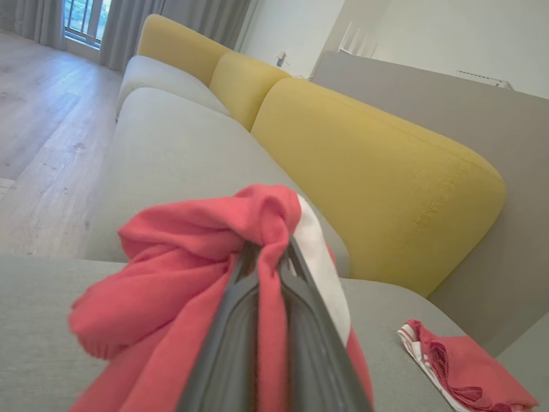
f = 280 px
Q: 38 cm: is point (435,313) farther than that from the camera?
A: Yes.
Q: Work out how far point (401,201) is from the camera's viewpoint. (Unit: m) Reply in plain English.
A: In camera coordinates, point (401,201) has a depth of 0.686 m.
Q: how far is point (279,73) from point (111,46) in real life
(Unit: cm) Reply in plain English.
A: The real-world distance between point (111,46) and point (279,73) is approximately 227.2 cm.
